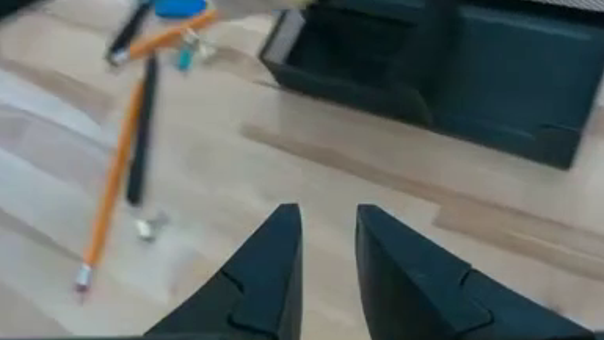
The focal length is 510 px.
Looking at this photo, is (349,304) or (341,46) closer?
(349,304)

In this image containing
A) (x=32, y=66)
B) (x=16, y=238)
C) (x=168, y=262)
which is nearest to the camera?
(x=168, y=262)

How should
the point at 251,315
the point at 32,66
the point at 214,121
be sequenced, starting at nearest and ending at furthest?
the point at 251,315
the point at 214,121
the point at 32,66

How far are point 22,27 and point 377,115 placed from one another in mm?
407

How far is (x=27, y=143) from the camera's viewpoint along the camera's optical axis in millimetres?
460

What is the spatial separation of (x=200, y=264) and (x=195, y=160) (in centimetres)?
8.0

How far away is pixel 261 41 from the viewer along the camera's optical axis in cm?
40.8

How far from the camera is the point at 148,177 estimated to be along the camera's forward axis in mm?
397

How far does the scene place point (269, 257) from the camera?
0.261ft

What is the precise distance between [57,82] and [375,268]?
0.465 meters

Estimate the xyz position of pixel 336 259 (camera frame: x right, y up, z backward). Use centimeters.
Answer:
(2.1, -5.5, -32.4)

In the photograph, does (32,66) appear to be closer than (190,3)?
No

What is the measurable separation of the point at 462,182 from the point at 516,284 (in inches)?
2.57

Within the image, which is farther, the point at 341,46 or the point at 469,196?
the point at 341,46

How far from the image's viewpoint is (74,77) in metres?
0.469

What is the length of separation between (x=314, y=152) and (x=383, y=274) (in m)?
0.268

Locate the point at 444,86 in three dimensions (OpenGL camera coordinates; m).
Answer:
(0.094, 0.055, -0.337)

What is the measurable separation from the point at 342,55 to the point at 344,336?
0.624 ft

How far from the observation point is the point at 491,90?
0.325 m

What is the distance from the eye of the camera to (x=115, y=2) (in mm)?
488

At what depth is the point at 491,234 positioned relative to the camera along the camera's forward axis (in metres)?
0.298

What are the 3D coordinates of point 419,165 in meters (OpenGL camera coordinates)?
(0.074, 0.003, -0.327)

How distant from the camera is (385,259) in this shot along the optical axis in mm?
88
